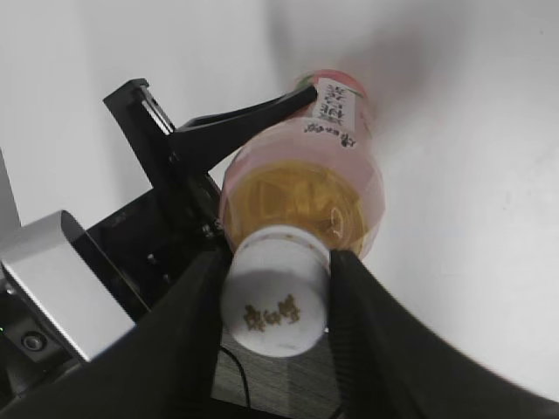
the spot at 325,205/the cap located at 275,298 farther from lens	spot at 325,205
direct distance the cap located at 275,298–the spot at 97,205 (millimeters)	511
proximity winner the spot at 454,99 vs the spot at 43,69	spot at 454,99
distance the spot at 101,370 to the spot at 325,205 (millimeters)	85
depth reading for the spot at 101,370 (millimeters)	67
